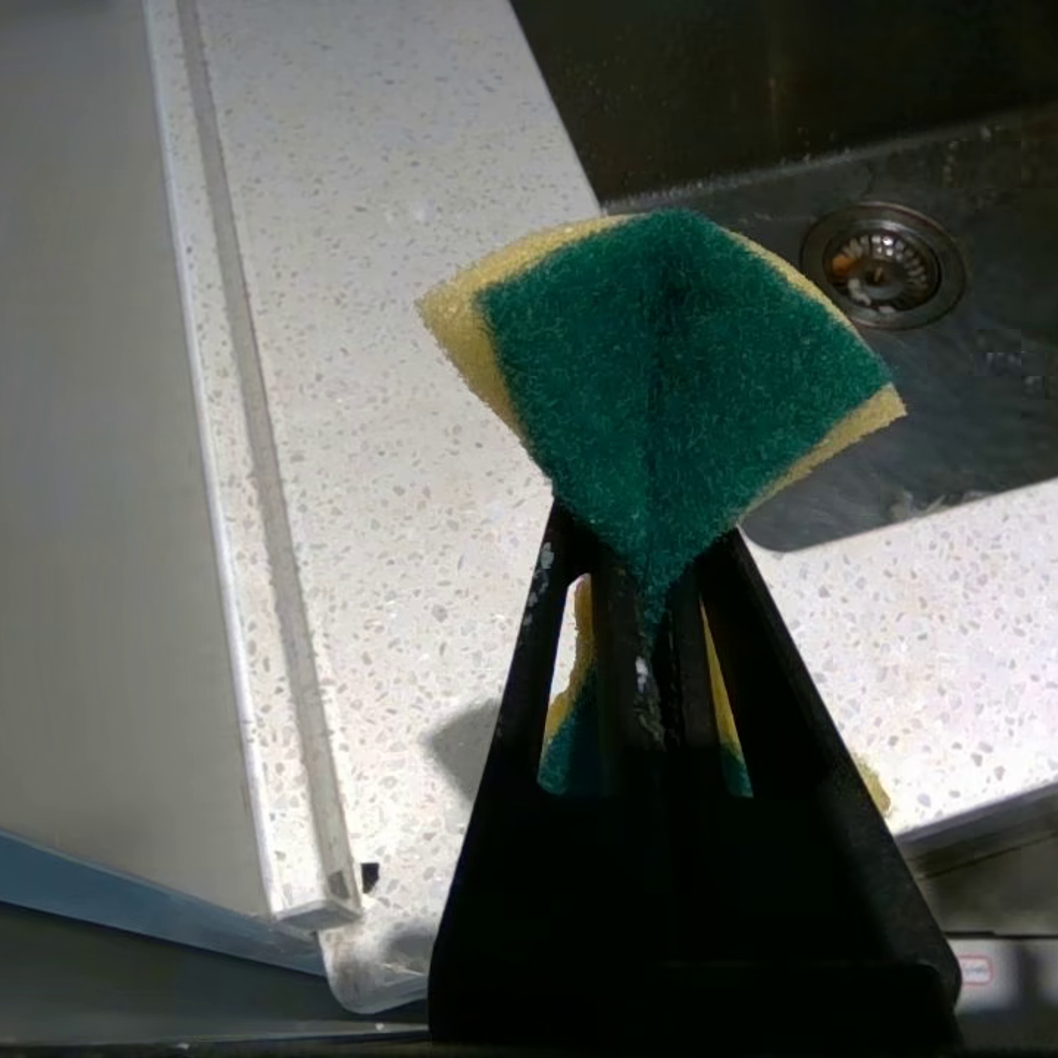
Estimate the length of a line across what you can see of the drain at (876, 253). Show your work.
Physical size ≈ 11.2 cm
Edge pixels: (834, 213), (940, 315)
Size in the image = √((940 − 834)² + (315 − 213)²) = 147 px
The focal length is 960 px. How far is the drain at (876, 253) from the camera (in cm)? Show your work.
Depth = focal length × physical size / size in the image = 960 × 11.2 / 147 = 73.1 cm
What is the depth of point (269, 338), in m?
0.383
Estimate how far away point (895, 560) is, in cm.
32.2
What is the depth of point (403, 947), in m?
0.280
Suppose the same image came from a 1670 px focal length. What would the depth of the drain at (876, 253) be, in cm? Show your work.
Depth = focal length × physical size / size in the image = 1670 × 11.2 / 147 = 127.2 cm
